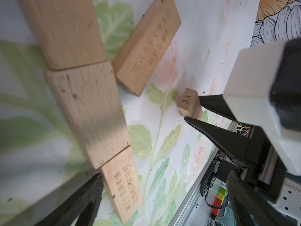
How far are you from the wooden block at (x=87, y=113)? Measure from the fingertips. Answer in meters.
~0.070 meters
